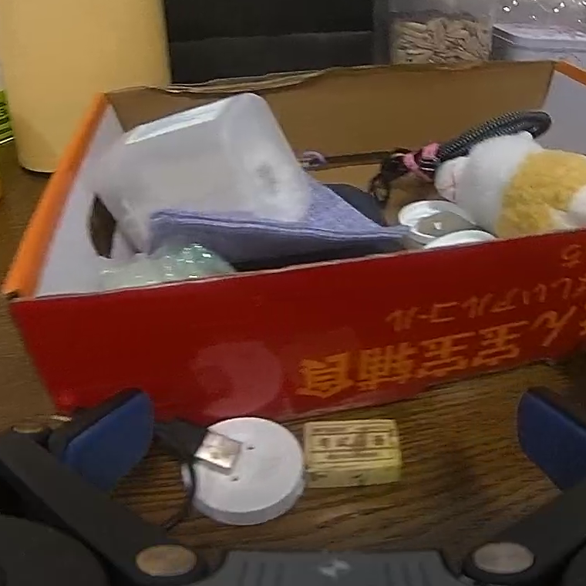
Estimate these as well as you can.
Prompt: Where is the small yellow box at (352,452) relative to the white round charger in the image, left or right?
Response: Right

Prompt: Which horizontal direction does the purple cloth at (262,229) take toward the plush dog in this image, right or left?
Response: Right

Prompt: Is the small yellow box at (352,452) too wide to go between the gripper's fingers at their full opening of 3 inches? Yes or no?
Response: No

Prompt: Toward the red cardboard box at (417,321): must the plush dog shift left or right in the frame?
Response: Left

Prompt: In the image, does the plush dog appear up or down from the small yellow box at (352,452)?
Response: Up

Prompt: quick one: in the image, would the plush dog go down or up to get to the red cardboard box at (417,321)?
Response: Down

